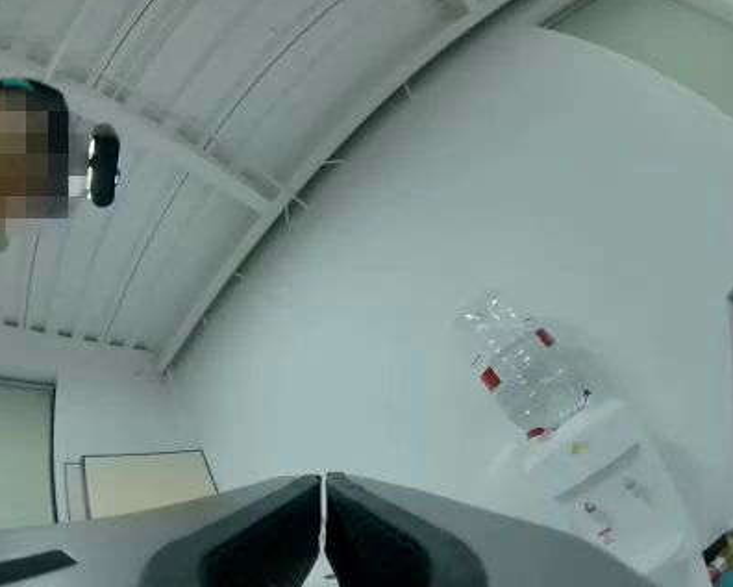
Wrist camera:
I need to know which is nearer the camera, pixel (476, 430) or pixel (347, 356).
Should be pixel (476, 430).
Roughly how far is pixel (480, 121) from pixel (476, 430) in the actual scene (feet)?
4.7 feet
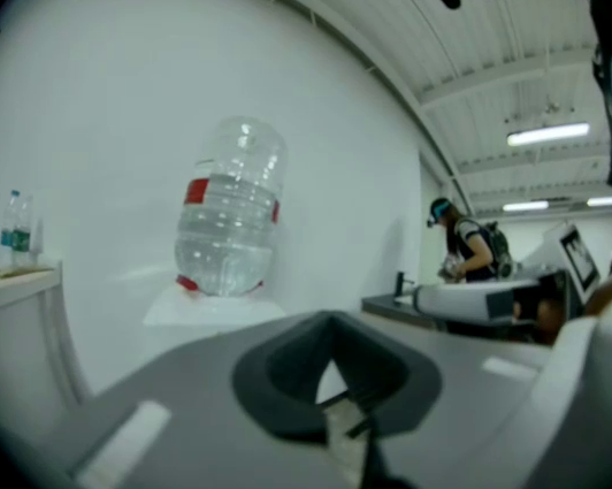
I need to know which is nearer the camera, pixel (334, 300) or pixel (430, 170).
Should be pixel (334, 300).
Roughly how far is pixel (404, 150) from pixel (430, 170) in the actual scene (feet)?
4.6 feet
